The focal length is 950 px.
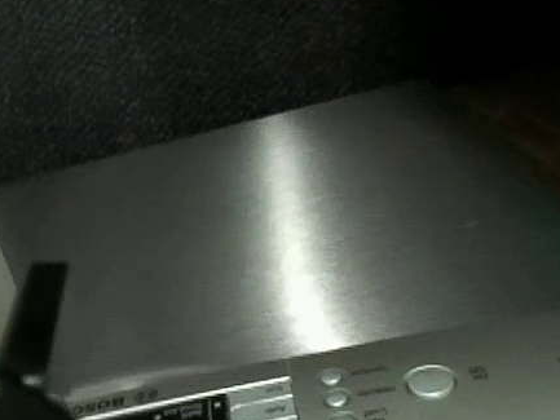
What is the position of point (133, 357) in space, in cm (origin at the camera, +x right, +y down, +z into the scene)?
(-8.5, 8.5, 54.3)

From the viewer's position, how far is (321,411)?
42.1 centimetres

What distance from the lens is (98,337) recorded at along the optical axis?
580 millimetres

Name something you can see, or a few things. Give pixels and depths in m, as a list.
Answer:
- panel (506,406): 0.400 m
- large round button (430,383): 0.428 m

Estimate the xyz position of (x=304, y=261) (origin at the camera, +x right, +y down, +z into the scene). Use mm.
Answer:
(15, 34, 627)

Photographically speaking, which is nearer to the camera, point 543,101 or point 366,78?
point 543,101

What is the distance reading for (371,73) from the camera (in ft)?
3.779

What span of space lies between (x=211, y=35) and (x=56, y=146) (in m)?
0.233

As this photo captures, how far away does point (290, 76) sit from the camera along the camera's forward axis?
1.148 meters

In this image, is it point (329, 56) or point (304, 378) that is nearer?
point (304, 378)

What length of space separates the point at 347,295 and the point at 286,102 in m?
0.623

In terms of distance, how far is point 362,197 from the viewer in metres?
0.723

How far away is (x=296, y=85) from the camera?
1.151 metres

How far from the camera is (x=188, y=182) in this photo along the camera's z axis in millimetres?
884

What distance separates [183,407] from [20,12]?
0.777 meters

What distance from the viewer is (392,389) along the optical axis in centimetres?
43.0

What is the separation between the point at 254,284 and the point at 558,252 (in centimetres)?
17.9

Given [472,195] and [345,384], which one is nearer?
[345,384]
